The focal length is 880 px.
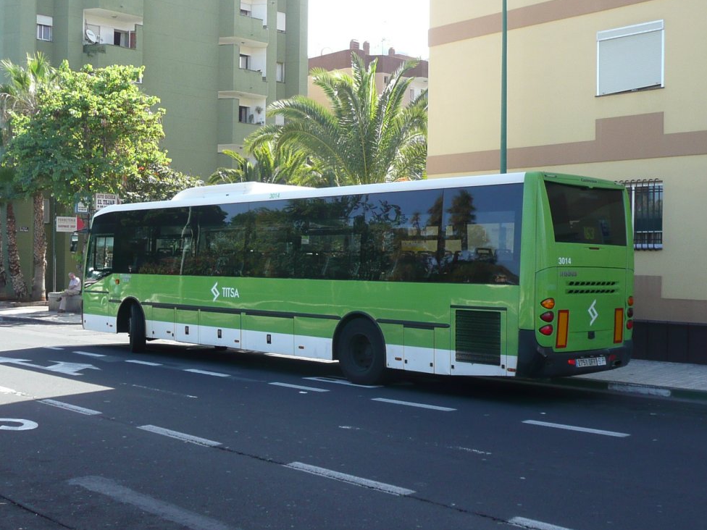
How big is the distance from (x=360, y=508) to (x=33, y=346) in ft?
45.9

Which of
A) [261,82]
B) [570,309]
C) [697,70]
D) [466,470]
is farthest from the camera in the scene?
[261,82]

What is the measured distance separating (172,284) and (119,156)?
1386cm

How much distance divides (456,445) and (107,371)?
304 inches

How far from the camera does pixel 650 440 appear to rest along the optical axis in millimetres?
8981

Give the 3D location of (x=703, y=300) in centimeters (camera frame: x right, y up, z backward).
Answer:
(615, -63, -1540)

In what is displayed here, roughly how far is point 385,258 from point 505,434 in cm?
423

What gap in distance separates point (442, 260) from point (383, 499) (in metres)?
5.89

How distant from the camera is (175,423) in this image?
31.6ft

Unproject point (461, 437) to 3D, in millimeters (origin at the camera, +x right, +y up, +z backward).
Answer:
(1112, -1773, -9015)

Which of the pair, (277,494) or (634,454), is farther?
(634,454)

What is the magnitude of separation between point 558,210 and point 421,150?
47.0ft

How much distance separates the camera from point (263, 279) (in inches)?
583

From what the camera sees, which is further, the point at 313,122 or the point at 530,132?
the point at 313,122

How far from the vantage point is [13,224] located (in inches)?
1426

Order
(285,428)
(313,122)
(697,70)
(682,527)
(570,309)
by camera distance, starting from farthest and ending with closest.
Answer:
(313,122), (697,70), (570,309), (285,428), (682,527)

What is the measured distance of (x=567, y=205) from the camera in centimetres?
1145

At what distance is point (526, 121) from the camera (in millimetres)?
18111

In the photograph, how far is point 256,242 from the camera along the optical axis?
1499 cm

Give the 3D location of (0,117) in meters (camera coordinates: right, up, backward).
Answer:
(-13.83, 5.77, -34.47)

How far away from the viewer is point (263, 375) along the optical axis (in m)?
14.3

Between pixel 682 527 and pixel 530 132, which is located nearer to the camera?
pixel 682 527

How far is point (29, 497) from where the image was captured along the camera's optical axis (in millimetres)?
6563
